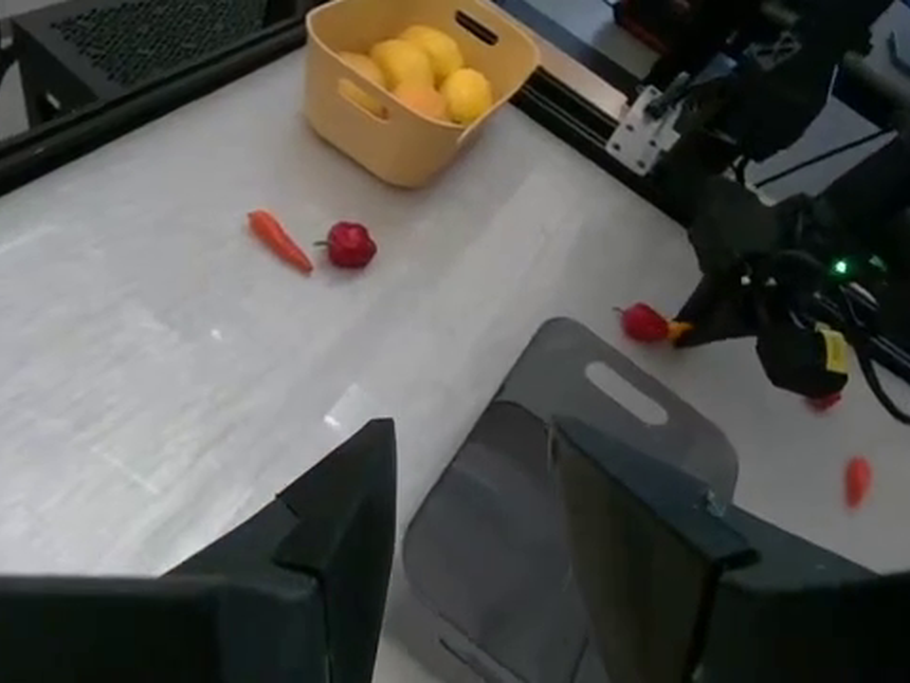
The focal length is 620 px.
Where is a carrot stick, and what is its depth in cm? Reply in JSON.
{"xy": [262, 221], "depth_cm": 42.1}
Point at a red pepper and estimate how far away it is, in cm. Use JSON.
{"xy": [351, 245], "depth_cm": 42.2}
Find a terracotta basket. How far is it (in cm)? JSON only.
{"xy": [404, 145], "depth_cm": 45.7}
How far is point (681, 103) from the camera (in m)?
0.60
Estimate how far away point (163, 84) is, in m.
0.46
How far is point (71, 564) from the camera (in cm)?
28.0
